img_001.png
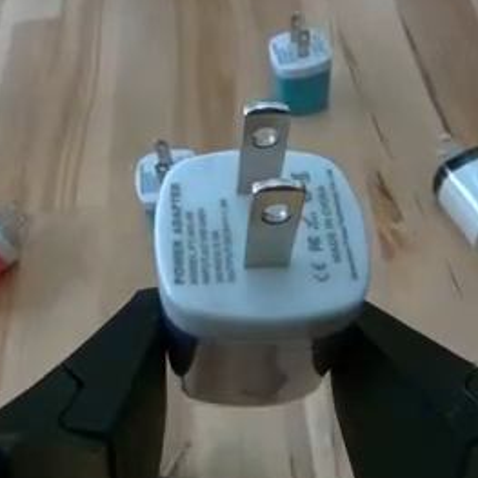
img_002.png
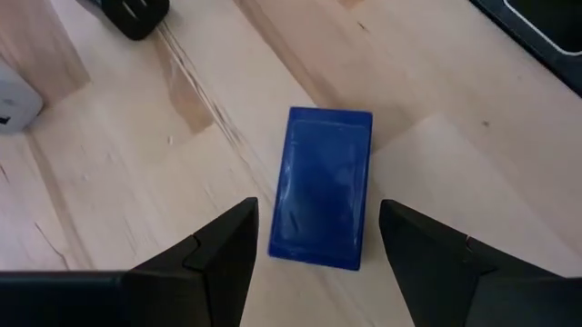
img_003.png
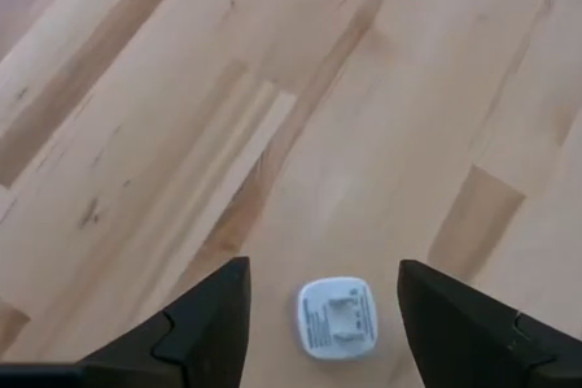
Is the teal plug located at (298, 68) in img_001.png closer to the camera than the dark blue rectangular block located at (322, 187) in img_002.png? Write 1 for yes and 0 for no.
0
